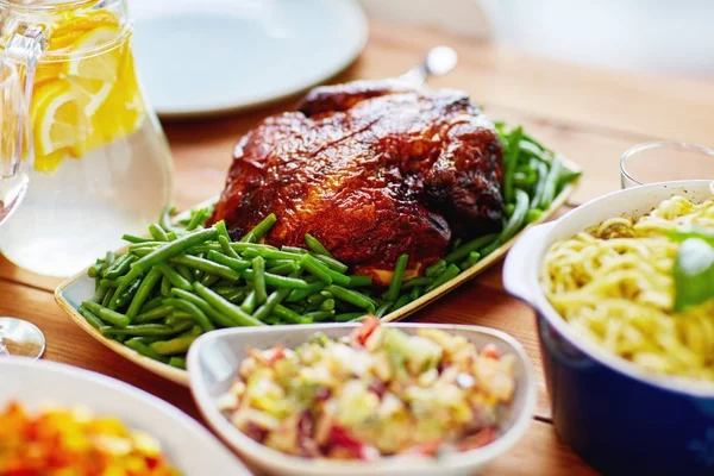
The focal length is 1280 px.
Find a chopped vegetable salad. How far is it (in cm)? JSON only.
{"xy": [371, 394], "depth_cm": 69.2}
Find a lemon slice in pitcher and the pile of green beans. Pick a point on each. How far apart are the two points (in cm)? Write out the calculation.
Lemon slice in pitcher: pixel (56, 125), depth ≈ 88.1 cm
Pile of green beans: pixel (282, 277), depth ≈ 83.0 cm
Gap in the image plane ≈ 18.9 cm
Depth gap = 88.1 - 83.0 = 5.1 cm
Total distance = √(gap in the image plane² + depth gap²) = √(18.9² + 5.1²) = 19.6 cm
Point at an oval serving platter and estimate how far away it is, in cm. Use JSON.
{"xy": [83, 292], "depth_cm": 86.1}
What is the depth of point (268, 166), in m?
0.910
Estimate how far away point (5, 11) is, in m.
0.873
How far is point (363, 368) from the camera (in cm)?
70.6
